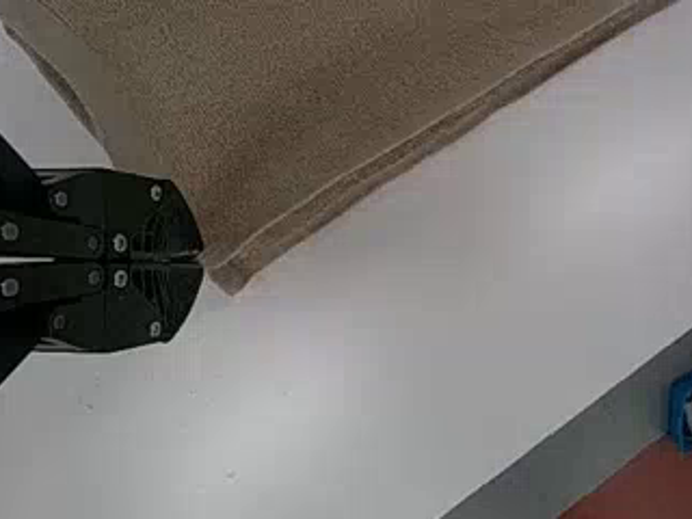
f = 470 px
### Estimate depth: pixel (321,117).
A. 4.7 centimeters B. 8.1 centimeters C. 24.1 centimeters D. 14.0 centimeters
C

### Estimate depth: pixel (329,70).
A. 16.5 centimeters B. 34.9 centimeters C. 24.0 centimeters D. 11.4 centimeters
C

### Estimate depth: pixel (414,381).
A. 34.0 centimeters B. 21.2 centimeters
A

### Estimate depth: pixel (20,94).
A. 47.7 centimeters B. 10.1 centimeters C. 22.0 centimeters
C

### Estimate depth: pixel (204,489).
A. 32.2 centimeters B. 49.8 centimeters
A

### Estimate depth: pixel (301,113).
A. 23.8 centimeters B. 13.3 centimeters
A

